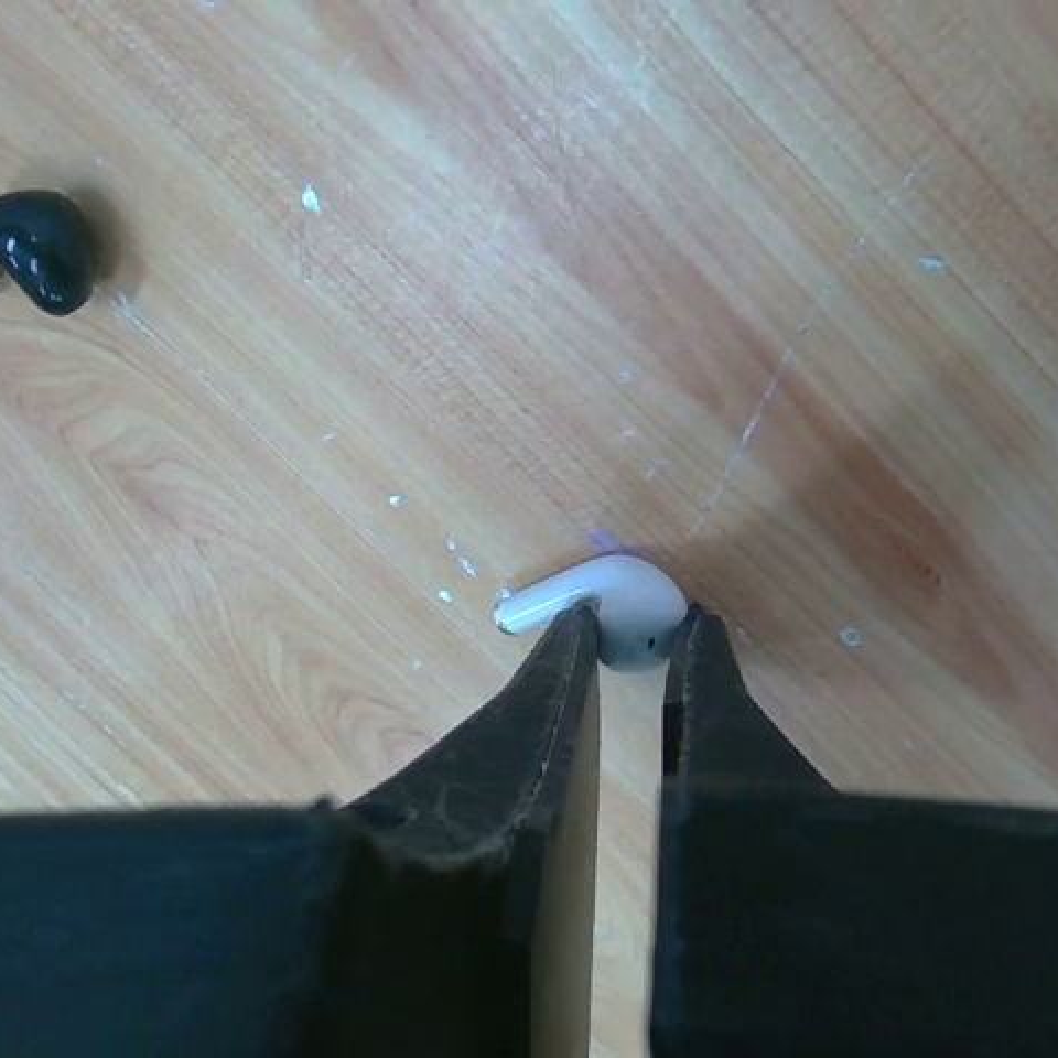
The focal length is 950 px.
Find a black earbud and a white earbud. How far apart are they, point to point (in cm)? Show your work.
Black earbud: pixel (20, 232), depth ≈ 13.9 cm
White earbud: pixel (616, 583), depth ≈ 14.9 cm
Gap in the image plane ≈ 10.3 cm
Depth gap = 14.9 - 13.9 = 1.0 cm
Distance = sqrt(gap in the image plane^2 + depth gap^2) = sqrt(10.3^2 + 1.0^2) = 10.3 cm
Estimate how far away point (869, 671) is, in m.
0.148
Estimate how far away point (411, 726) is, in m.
0.174
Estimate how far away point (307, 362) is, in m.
0.150
